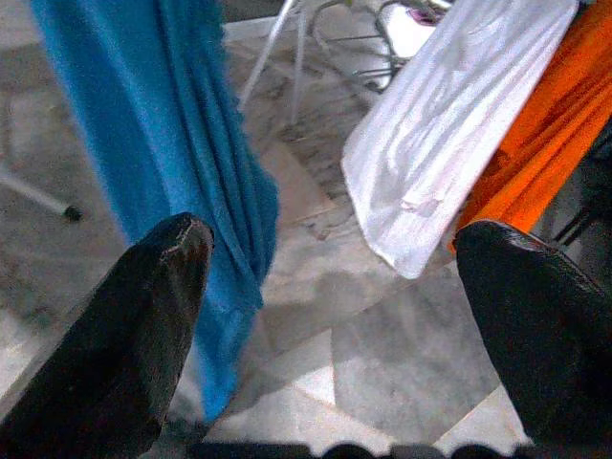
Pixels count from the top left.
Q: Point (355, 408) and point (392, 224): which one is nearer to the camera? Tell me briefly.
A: Looks like point (355, 408).
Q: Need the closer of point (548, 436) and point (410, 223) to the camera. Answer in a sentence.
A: Point (548, 436) is closer.
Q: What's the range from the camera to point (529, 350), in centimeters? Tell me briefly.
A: Depth: 7.3 centimeters.
